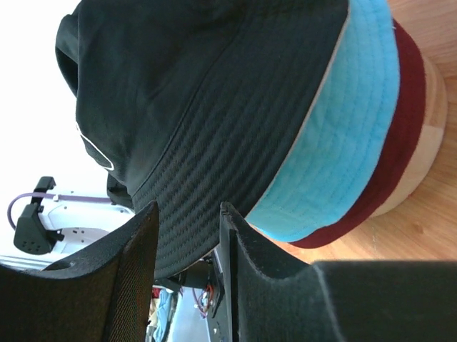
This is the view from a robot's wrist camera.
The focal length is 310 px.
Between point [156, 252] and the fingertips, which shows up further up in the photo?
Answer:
The fingertips.
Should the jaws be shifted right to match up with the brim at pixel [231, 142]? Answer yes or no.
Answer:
Yes.
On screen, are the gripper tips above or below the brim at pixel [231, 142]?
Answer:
Below.
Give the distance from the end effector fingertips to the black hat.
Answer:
Approximately 2.7 inches.
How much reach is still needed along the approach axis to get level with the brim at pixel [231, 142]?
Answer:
Approximately 1.1 inches.
